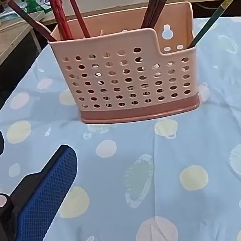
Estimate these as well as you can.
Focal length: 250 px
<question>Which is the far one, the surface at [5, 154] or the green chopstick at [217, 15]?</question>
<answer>the surface at [5, 154]</answer>
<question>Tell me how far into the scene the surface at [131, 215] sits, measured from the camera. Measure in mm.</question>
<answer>roughly 280 mm</answer>
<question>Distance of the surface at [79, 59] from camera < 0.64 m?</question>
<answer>yes</answer>
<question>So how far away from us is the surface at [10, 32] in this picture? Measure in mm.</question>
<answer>roughly 681 mm</answer>
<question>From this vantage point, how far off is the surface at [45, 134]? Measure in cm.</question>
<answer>roughly 40.2 cm</answer>
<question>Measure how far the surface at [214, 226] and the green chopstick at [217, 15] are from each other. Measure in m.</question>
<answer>roughly 0.230 m</answer>
